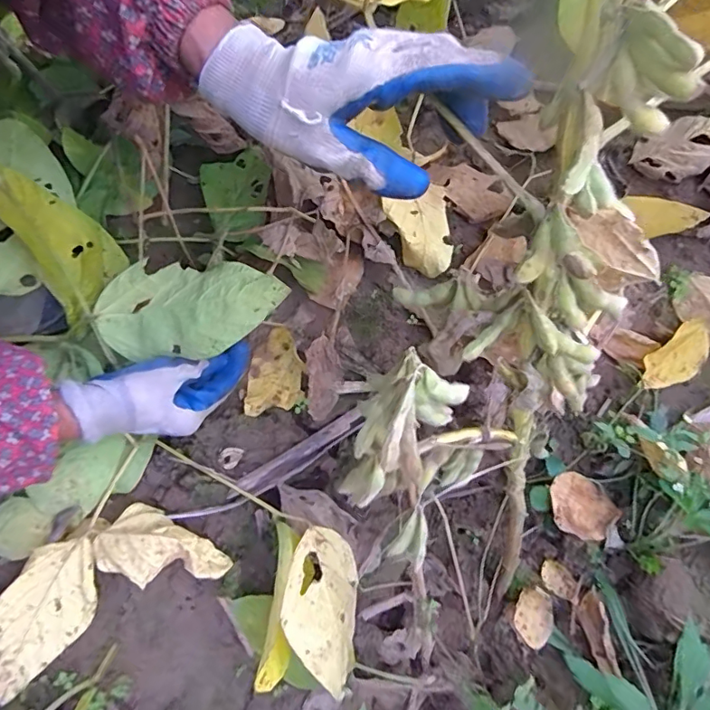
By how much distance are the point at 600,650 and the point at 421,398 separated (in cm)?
34.3

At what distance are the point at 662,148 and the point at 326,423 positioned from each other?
471mm

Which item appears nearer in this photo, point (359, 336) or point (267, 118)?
point (267, 118)

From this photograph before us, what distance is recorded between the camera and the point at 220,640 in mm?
433

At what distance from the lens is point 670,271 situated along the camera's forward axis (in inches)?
21.28

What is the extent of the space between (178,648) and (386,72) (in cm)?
45.1

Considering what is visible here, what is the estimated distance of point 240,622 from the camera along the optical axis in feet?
1.399

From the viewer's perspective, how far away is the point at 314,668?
1.217 ft

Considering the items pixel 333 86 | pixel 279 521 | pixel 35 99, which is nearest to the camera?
pixel 333 86

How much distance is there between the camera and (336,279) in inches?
20.16

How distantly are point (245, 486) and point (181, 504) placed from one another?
0.057 m

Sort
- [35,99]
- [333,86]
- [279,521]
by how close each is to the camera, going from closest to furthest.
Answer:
[333,86]
[279,521]
[35,99]

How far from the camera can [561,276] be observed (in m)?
0.303

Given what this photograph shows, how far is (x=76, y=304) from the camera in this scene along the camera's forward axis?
403 millimetres

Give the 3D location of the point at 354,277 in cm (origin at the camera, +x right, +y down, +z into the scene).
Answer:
(-0.2, -8.1, 51.8)

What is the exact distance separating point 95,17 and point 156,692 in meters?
0.489

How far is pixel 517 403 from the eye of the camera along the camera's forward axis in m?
0.345

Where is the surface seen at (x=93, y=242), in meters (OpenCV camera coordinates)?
(-0.243, -0.105, 0.452)

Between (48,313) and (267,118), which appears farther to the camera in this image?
(48,313)

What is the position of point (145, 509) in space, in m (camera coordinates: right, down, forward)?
(-0.171, 0.124, 0.417)

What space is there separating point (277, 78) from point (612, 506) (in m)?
0.445

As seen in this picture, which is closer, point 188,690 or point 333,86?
point 333,86

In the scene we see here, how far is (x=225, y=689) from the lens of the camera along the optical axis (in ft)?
1.403
